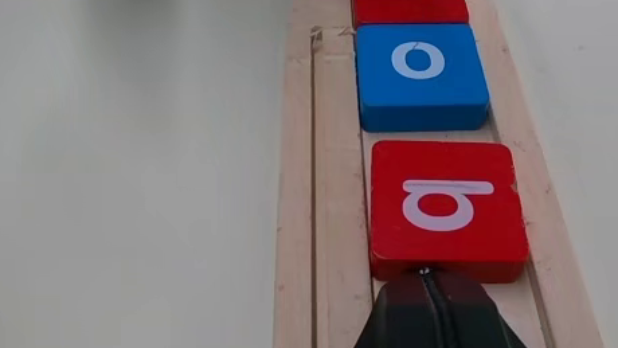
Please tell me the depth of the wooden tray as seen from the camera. About 4.2 in from the camera.
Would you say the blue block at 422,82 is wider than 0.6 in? yes
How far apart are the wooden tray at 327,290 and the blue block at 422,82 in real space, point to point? About 2.4 in.
